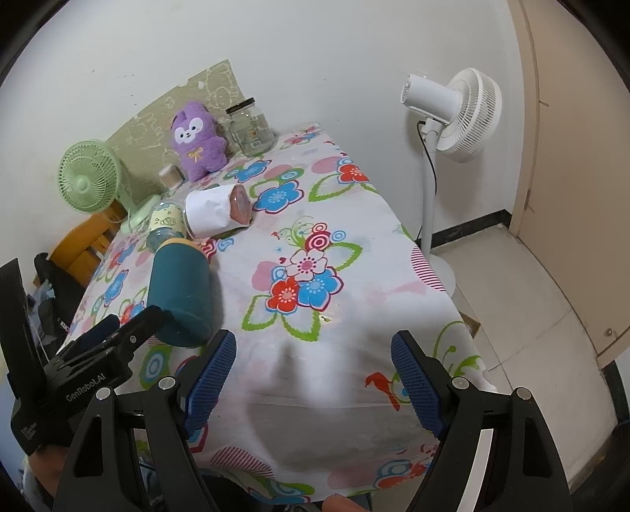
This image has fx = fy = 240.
- How far does the white fan at column 457, row 114 lie from the point of view of this shot (millimeters)? Reply in plain English.
- Looks like 440 millimeters.
- If I drew a straight line from the white fan at column 457, row 114 to the spot at pixel column 331, row 370, how long would it be (millimeters)? Reply in plain English.
- ~647 millimeters
- How far is the spot at pixel column 271, row 440 from me, looking through this camera (millimeters)? Reply in plain English.
- Roughly 133 millimeters from the viewpoint.
